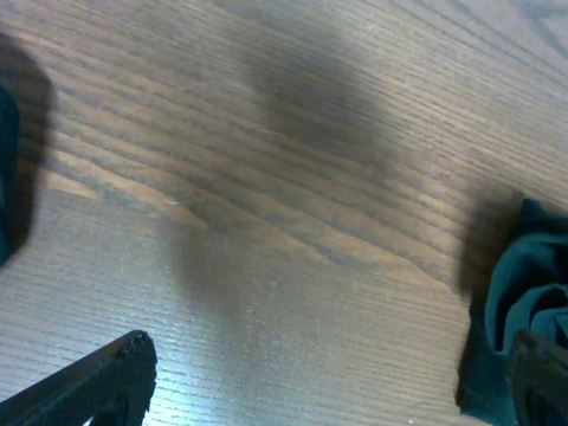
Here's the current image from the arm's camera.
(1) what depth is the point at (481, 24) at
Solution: The camera is 11.4 inches from the point at (481, 24).
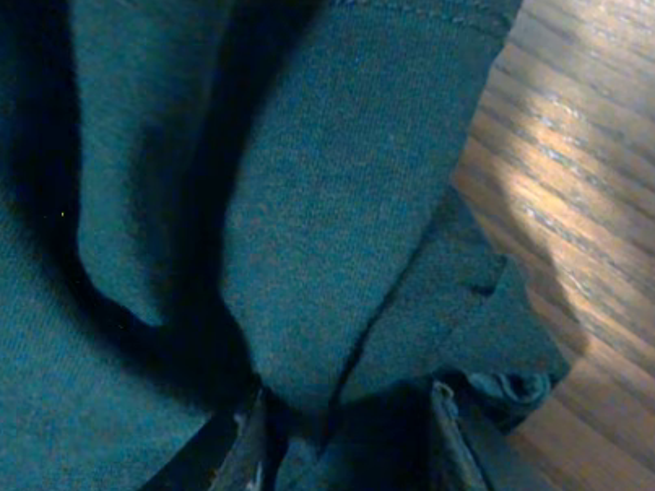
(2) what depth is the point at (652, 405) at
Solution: The camera is 3.6 inches from the point at (652, 405).
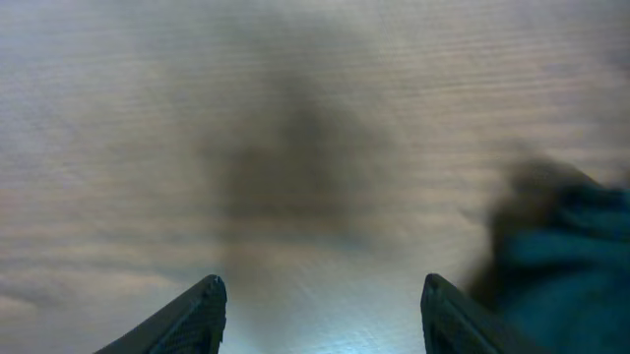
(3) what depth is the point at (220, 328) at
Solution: The camera is 3.7 inches from the point at (220, 328).
